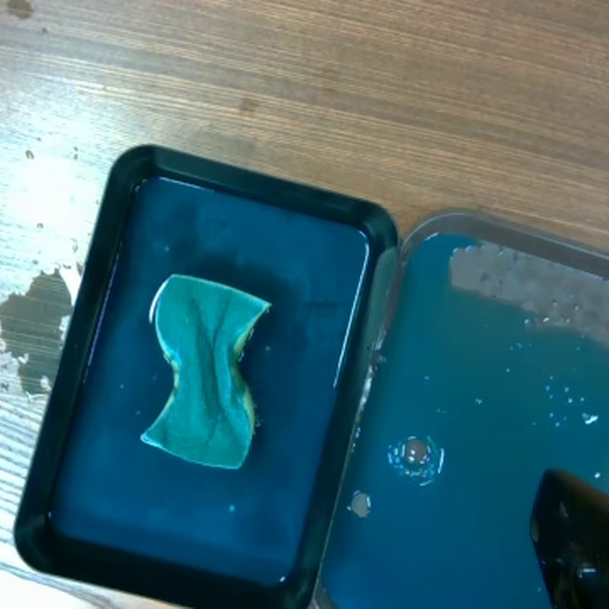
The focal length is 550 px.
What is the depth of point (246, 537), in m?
0.37
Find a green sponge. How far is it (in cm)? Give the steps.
Pixel: (203, 313)
Opposite edges: (191, 460), (213, 282)
Apparent size = sqrt((213 - 191)^2 + (460 - 282)^2) = 179 px
True size: about 11.1 cm
Distance from the camera = focal length * true size / apparent size = 550 * 11.1 / 179 = 34.1 cm
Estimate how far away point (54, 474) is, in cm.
36.0
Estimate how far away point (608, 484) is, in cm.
38.0
